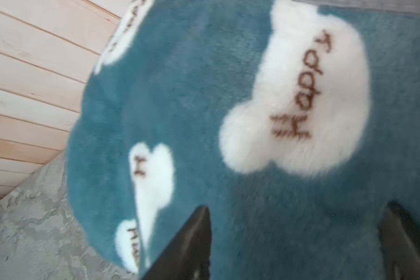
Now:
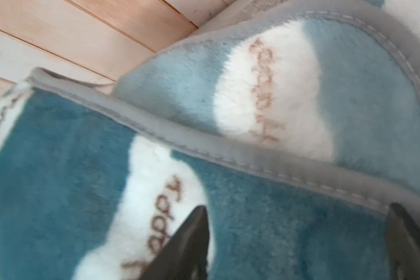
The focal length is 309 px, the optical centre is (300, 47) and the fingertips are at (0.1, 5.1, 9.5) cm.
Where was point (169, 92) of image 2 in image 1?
out of view
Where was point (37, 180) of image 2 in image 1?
[177, 50]
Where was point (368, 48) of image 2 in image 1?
out of view
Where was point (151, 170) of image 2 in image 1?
[296, 28]
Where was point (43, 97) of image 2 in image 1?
out of view
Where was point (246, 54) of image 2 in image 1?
out of view
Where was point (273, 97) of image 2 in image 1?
out of view
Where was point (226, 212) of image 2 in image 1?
[389, 55]
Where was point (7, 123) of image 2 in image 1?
[140, 15]
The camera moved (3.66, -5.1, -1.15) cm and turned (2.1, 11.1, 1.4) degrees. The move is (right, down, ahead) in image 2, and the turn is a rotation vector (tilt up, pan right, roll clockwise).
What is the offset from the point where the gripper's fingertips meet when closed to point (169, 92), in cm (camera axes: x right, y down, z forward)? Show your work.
Same point in image 1: out of view, so can't triangulate
Estimated depth ≈ 15.7 cm
Right of the camera ≈ -6.6 cm
Down from the camera ≈ 2.1 cm
From the fingertips = (right, down, depth) − fingertips = (-6.6, 2.1, 15.7) − (0.1, 5.1, 9.5) = (-6.7, -3.0, 6.2) cm
Between the fingers? no
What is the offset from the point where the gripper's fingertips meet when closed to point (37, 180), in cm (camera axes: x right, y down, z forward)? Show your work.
Same point in image 1: (177, 50)
Lens distortion: small, but non-square pixels can throw off triangulation
Estimated depth ≈ 15.9 cm
Right of the camera ≈ -13.5 cm
Down from the camera ≈ 6.4 cm
From the fingertips = (right, down, depth) − fingertips = (-13.5, 6.4, 15.9) − (0.1, 5.1, 9.5) = (-13.6, 1.3, 6.4) cm
Between the fingers? no
